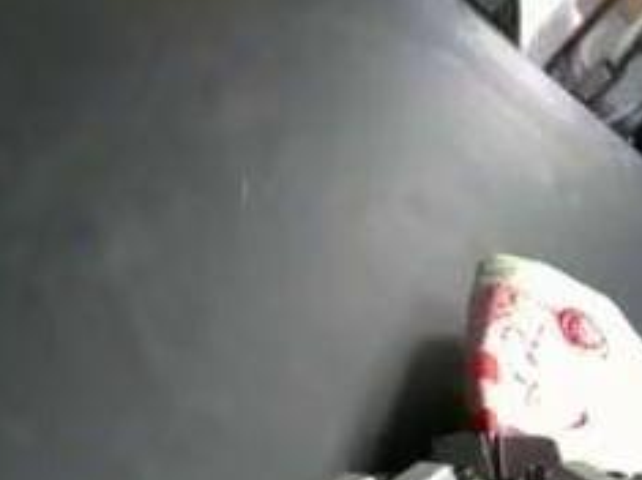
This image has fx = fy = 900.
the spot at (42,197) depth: 8.7 inches
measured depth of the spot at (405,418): 9.7 inches
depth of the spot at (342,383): 9.4 inches
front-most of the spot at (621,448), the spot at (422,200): The spot at (621,448)
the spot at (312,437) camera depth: 8.6 inches
